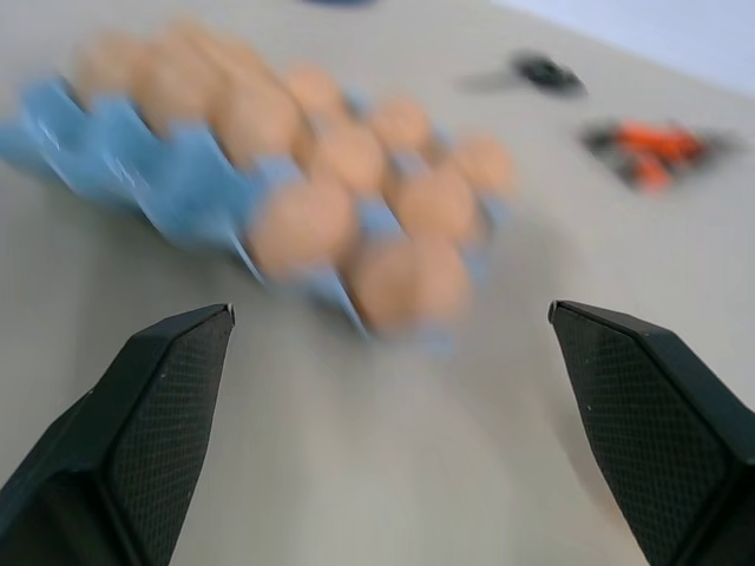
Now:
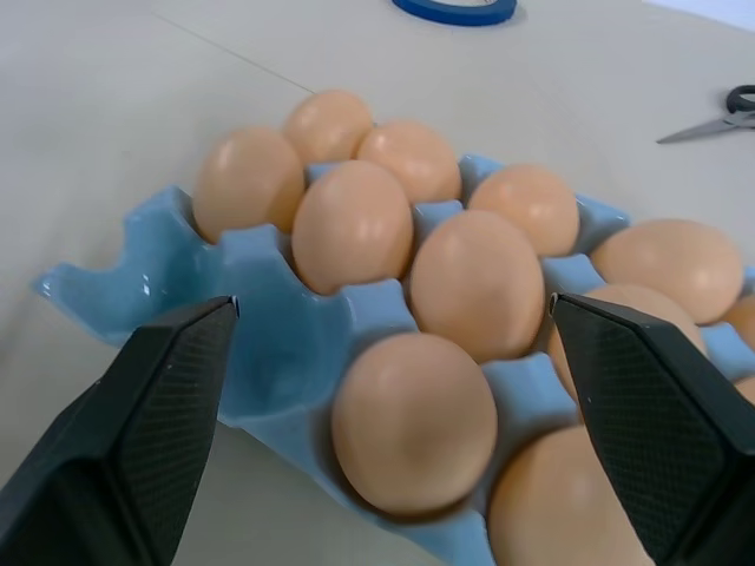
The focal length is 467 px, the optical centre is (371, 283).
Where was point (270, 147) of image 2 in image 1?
[130, 49]
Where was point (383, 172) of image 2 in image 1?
[207, 64]
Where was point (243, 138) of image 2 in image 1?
[110, 41]
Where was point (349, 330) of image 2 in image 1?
[176, 152]
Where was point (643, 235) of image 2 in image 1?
[383, 111]
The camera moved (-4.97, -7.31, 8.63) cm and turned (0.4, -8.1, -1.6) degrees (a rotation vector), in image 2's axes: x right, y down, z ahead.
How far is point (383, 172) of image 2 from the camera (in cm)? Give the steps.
Match in image 1: (207, 64)
Lens distortion: small
With the camera's turn undone = (207, 64) rotated by (-0.4, 8.1, 1.6) degrees = (284, 73)
Parallax in x = 284 − 383 = -99 px
Pixels from centre = 284 − 371 = -87 px
Depth = (focal length × move right − pixels from centre × move ahead) / parallax = (467 × (-4.97) − (-87) × 8.63) / (-99) = (-2320.99 − (-750.81)) / (-99) = -1570.18 / (-99) = 15.9 cm
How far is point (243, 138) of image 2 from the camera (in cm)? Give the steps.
Match in image 1: (110, 41)
Lens distortion: small
With the camera's turn undone = (110, 41) rotated by (-0.4, 8.1, 1.6) degrees = (198, 54)
Parallax in y = 54 − 138 = -84 px
Pixels from centre = 54 − 283 = -229 px
Depth = (focal length × move down − pixels from centre × move ahead) / parallax = (467 × (-7.31) − (-229) × 8.63) / (-84) = (-3413.77 − (-1976.27)) / (-84) = -1437.5 / (-84) = 17.1 cm
